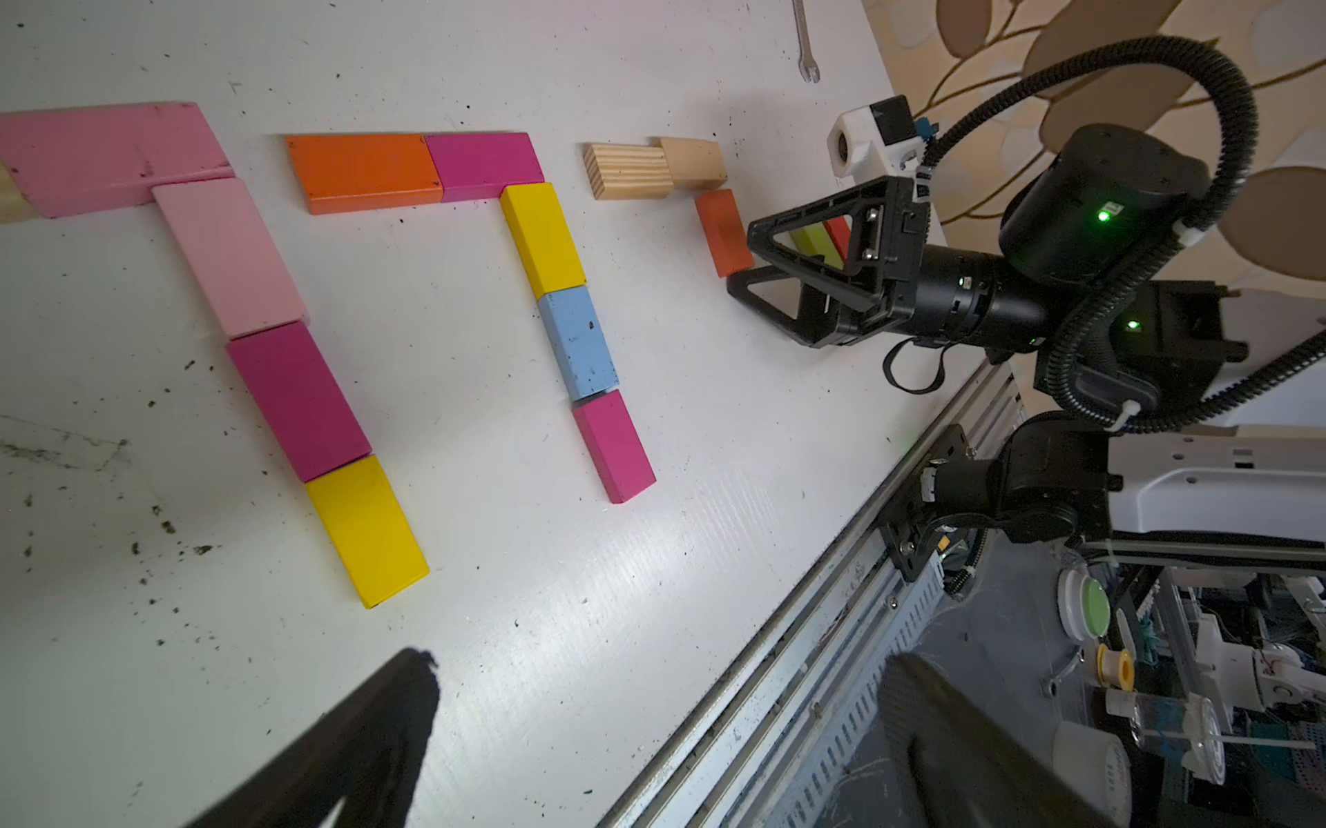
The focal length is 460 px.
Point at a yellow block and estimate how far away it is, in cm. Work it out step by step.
Position in the image: (352, 495)
Edges: (339, 468), (400, 590)
Apparent size = √((400 - 339)² + (590 - 468)²) = 136 px
Real size ≈ 5.7 cm
Distance from the camera = focal length · real size / apparent size = 460 · 5.7 / 136 = 19.3 cm
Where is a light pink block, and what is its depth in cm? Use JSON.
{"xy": [112, 139], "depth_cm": 17.7}
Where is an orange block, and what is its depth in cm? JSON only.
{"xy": [356, 170], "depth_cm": 22.2}
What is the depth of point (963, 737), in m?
0.070
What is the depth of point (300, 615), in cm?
19.8
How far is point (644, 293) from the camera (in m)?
0.322
